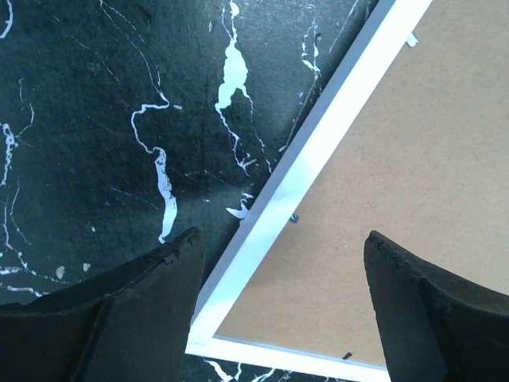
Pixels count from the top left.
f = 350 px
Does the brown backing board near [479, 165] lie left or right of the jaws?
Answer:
Right.
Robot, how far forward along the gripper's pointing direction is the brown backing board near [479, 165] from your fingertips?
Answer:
2.6 inches.
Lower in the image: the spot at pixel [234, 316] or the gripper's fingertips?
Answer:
The spot at pixel [234, 316].
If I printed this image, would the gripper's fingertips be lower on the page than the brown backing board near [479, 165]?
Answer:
Yes.
